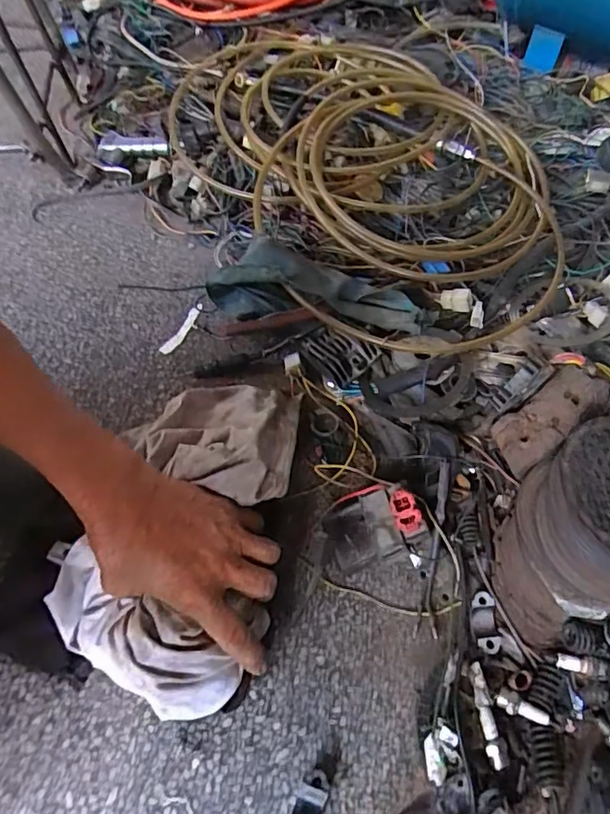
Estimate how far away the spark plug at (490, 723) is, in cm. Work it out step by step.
Opposite edges: (470, 663), (501, 770)
Physical size ≈ 8.1 cm
Apparent size = √((501 - 470)² + (770 - 663)²) = 111 px
Focal length ≈ 530 px
Depth = focal length · physical size / apparent size = 530 · 8.1 / 111 = 38.7 cm
